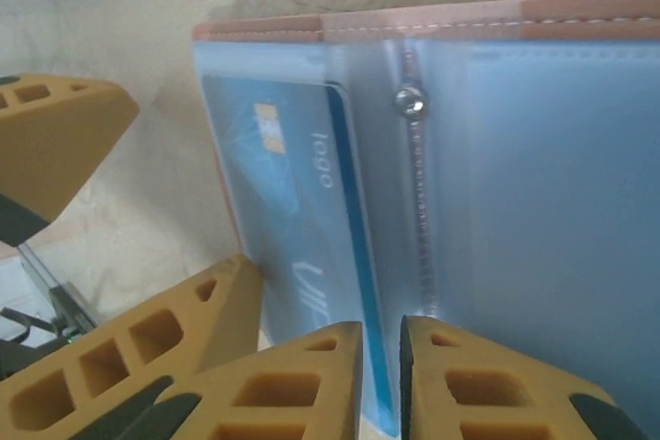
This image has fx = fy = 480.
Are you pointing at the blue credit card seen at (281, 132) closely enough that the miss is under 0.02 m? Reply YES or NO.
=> NO.
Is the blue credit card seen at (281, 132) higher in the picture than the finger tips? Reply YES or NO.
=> YES.
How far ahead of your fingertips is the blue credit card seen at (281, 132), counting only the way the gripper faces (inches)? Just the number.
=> 1.0
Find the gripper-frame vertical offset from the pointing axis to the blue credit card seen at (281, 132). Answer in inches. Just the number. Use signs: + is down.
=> -1.3
